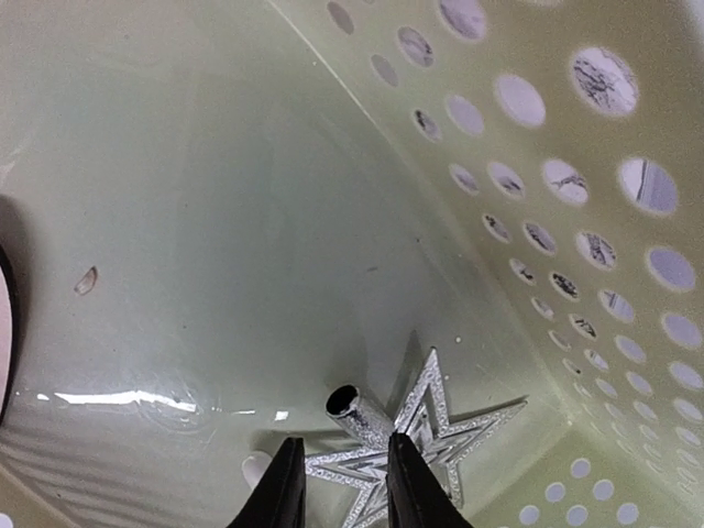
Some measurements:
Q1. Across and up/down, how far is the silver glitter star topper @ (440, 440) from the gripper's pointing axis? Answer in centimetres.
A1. It's 3.4 cm to the right and 2.3 cm down.

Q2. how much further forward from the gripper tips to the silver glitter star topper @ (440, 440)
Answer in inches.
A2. About 0.8 in, forward only.

